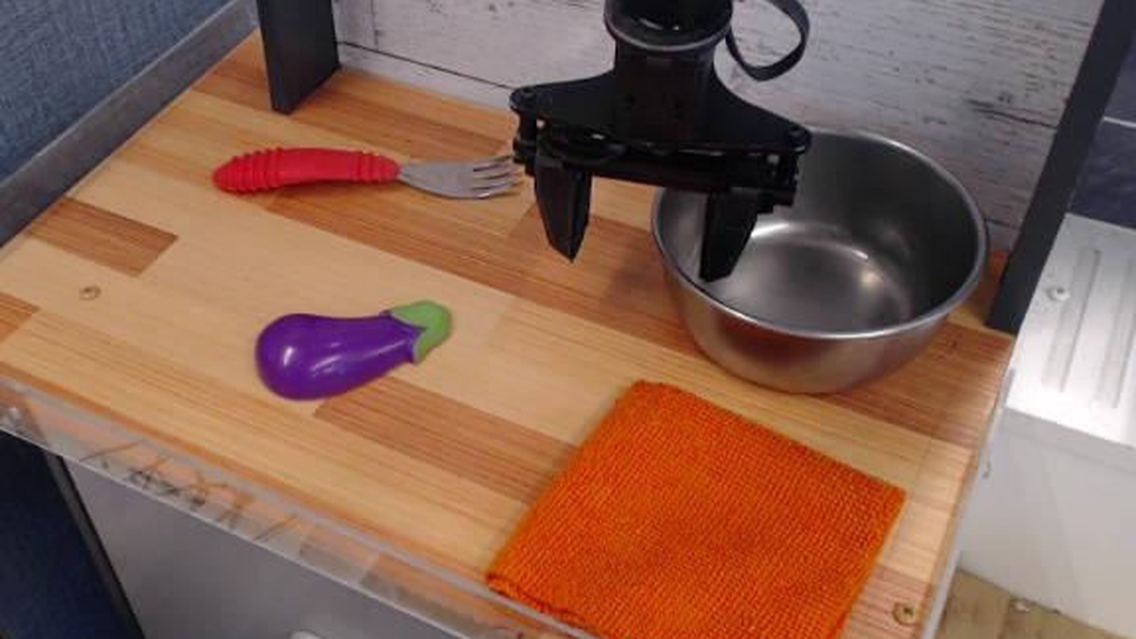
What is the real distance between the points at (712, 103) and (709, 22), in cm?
4.8
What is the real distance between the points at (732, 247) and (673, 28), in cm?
9.5
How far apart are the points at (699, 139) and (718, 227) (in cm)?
3.6
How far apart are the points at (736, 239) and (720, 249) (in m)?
0.008
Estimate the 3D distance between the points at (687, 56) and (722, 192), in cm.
6.2
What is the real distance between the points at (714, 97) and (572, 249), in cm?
7.9
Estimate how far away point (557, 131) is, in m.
0.422
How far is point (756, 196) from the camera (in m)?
0.407
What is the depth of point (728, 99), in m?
0.414
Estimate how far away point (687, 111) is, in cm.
39.0
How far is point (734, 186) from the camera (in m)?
0.408
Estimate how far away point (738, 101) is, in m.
0.413
